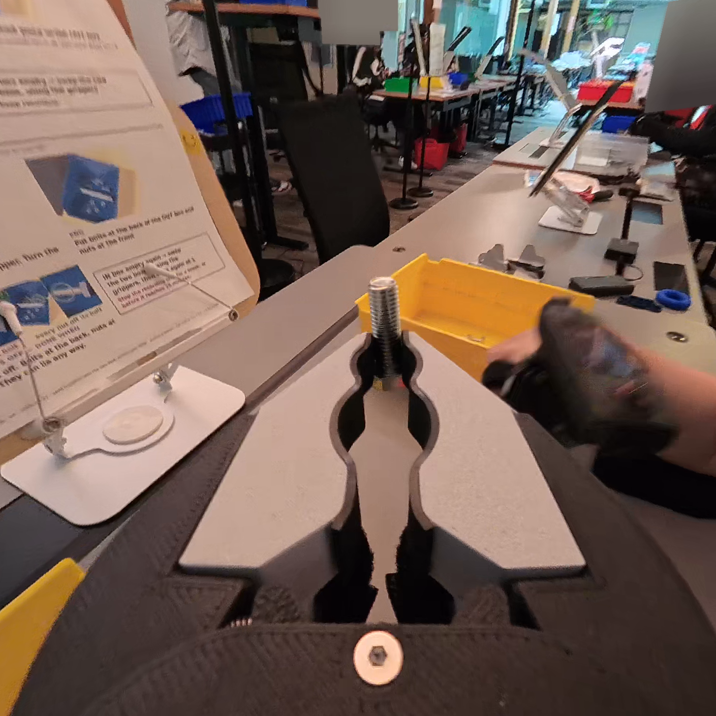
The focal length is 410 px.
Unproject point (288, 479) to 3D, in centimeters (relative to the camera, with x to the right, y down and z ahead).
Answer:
(-1.3, 2.4, 8.0)

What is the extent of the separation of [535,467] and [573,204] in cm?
149.0

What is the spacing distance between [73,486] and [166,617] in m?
0.482

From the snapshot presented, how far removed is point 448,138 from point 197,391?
4.936m

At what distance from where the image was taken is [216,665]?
0.050 metres

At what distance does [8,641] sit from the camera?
26.0 cm

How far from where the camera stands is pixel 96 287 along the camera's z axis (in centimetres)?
37.3

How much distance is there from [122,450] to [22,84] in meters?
0.340

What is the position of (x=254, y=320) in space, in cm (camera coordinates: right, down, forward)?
(-17.2, -6.4, 72.6)

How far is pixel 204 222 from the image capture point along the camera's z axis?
456 mm

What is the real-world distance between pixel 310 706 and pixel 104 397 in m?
0.373

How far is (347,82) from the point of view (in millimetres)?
3126

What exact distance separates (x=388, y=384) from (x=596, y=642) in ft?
0.342

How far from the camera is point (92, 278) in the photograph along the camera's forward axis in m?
0.371

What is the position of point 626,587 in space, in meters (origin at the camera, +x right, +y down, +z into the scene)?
(0.040, 0.034, 0.056)

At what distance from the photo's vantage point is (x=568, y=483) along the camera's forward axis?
74 mm

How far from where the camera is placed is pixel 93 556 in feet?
1.275

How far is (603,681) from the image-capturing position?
0.044 m
